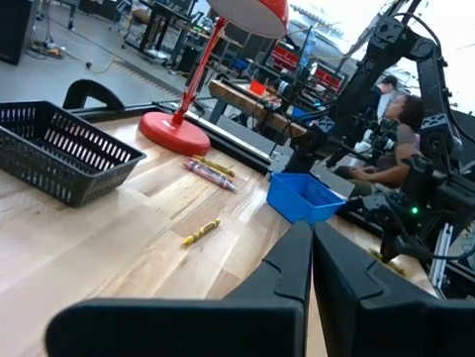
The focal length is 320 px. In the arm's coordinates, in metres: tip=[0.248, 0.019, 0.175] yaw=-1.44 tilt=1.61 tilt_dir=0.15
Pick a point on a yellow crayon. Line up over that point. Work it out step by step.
Yellow crayon: at (211, 226)
Spot straight below the gripper: below the image
Error right in the image ≈ -0.037 m
Error up in the image ≈ 0.311 m
Image right, in the arm's axes = (cos(yaw), sin(yaw)) = (cos(-1.44), sin(-1.44)) = (0.130, -0.991)
Image up, in the arm's axes = (-sin(yaw), cos(yaw)) = (0.991, 0.130)
Move = error right × image right + error up × image up = -0.037 × (0.130, -0.991) + 0.311 × (0.991, 0.130) = (0.303, 0.077) m
Target = tip + move = (0.248, 0.019) + (0.303, 0.077) = (0.551, 0.096) m
Length of the move = √(0.303² + 0.077²) = 0.313 m
Lined up before moving (within 0.02 m)? 0.313 ≥ 0.02, so no
